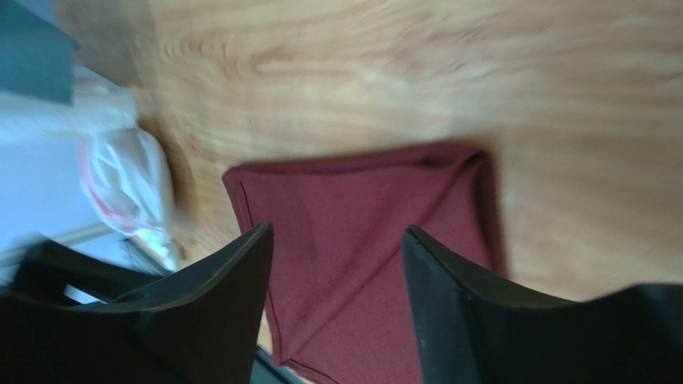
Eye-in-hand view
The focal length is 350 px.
Operator: How far is the surface at [425, 45] located from the surface at [383, 260]?
Robot: Around 0.147 m
Operator: How far is the surface at [68, 169] located from the surface at [83, 56]?
Robot: Around 0.257 m
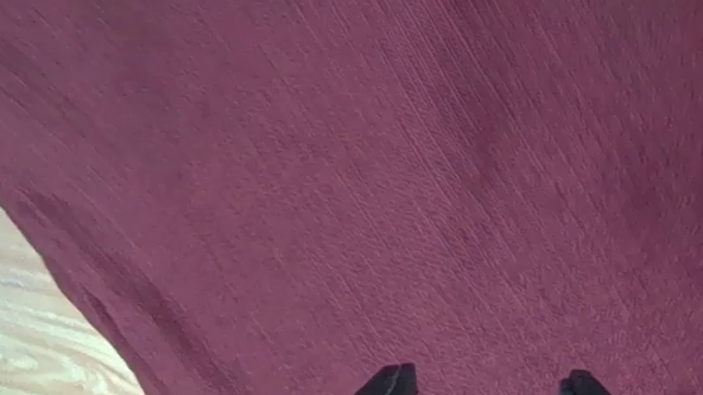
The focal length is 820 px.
Operator: How far is the surface at [266, 141] located from the surface at [300, 361]?
Robot: Around 0.071 m
Operator: How far is the surface at [221, 343] located from the surface at [669, 100]?
Robot: Around 0.165 m
